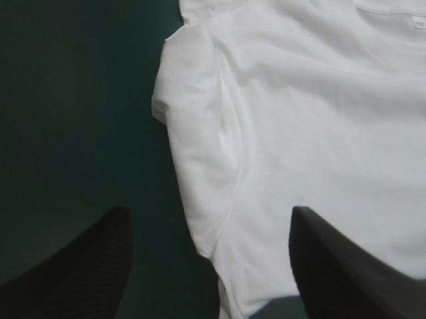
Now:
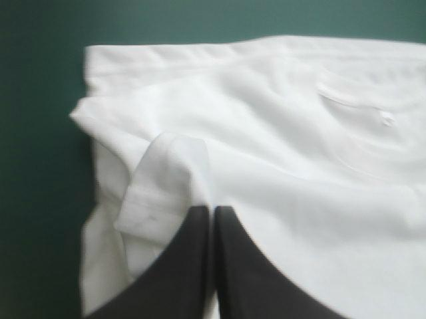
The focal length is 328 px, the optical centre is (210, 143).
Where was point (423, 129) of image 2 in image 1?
out of view
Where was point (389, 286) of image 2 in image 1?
[419, 148]
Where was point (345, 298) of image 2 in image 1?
[379, 154]
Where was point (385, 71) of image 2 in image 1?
out of view
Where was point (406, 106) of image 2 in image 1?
out of view
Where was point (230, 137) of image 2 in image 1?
[290, 42]
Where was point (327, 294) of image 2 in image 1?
[364, 151]
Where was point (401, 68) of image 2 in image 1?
out of view
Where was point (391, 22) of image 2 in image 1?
out of view
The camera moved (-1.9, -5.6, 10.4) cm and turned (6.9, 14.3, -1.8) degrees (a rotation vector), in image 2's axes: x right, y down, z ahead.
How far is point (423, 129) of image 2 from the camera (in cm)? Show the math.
Match in image 1: out of view, so can't triangulate
Estimated depth ≈ 30.9 cm
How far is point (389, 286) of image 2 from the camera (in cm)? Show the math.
Match in image 1: (419, 148)
Lens distortion: small
Corrected for the turn = (419, 148) rotated by (-6.9, -14.3, 1.8) degrees = (318, 190)
Shift in y = 190 − 286 = -96 px
Pixels from centre = 190 − 143 = 47 px
Depth = (focal length × move down − pixels from centre × move ahead) ÷ shift = (328 × (-5.6) − 47 × 10.4) ÷ (-96) = (-1836.8 − 488.8) ÷ (-96) = -2325.6 ÷ (-96) = 24.2 cm
